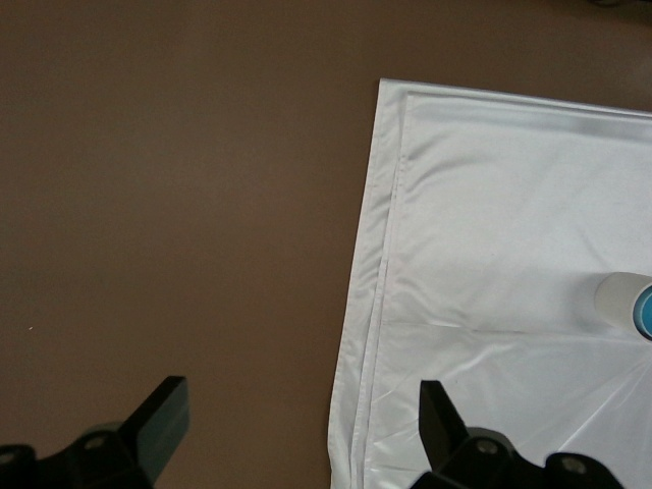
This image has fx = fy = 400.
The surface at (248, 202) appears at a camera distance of 0.621 meters.
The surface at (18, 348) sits 0.651 meters from the camera.
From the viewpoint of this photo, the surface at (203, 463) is 0.662 meters away.
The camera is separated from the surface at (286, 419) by 0.651 meters.
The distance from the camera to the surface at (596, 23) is 0.582 meters.
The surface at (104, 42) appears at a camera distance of 0.604 meters.
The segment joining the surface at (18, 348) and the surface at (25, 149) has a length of 0.328 meters.
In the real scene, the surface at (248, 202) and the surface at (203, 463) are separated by 0.446 meters, point to point.
